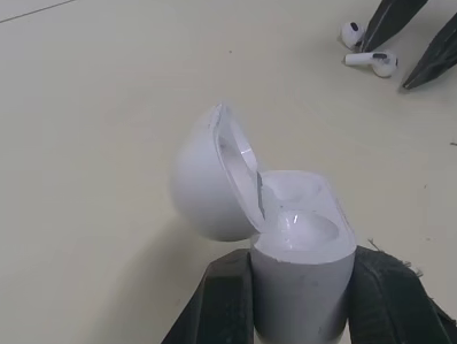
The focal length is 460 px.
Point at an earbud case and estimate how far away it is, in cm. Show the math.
Location: (289, 214)
Edge pixels: (201, 117), (341, 332)
Span in the image = √((341 − 201)² + (332 − 117)²) = 257 px
Real span ≈ 5.2 cm
Distance = focal length × real span / span in the image = 460 × 5.2 / 257 = 9.3 cm
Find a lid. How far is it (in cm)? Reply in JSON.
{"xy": [215, 178], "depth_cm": 8.7}
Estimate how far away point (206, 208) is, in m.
0.09
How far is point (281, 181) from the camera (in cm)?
10.6
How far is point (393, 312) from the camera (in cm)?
6.9
